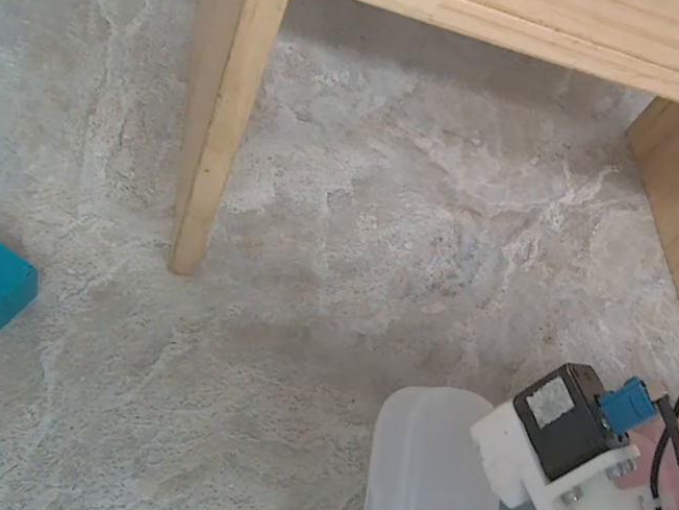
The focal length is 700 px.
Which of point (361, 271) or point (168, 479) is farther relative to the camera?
point (361, 271)

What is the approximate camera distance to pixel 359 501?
0.37 meters

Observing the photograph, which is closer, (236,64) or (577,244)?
(236,64)

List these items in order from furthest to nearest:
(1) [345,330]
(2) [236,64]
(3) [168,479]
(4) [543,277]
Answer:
(4) [543,277] > (1) [345,330] > (3) [168,479] > (2) [236,64]

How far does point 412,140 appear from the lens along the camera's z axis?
1.616 feet

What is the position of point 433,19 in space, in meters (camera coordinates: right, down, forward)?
(0.035, -0.080, 0.248)

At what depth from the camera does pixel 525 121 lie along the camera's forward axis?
0.54m

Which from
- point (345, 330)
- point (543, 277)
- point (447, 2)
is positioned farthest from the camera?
point (543, 277)

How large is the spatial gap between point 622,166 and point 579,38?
0.34 meters

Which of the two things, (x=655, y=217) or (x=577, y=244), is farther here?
(x=655, y=217)

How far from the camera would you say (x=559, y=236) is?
497 mm

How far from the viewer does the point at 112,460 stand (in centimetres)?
34.5

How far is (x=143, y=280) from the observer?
0.39m

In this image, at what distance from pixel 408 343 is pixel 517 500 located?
18.6 cm

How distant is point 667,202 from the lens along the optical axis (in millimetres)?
534

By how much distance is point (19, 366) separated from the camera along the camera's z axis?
0.35 metres

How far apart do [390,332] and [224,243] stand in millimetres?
105

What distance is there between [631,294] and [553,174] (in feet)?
0.34

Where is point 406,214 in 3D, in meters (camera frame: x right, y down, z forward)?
(0.047, -0.025, 0.459)

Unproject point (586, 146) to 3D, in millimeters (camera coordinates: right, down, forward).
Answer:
(208, -84, 553)

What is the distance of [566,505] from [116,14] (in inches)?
15.20

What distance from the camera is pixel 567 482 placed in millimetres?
217

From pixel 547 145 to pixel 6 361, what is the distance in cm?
38.4
